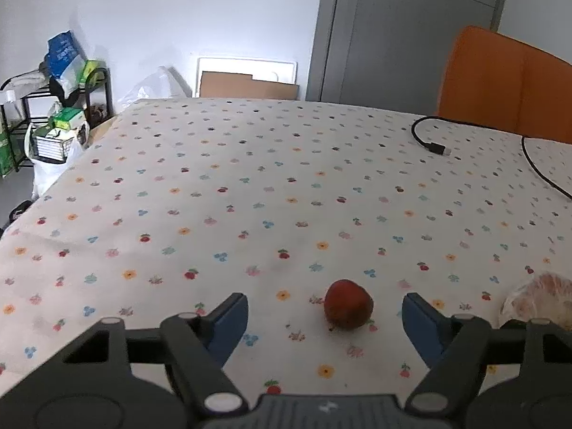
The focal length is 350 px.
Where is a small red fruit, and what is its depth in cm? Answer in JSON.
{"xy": [348, 305], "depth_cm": 16.4}
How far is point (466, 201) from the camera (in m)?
0.295
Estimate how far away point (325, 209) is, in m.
0.254
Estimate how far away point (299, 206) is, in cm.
25.2
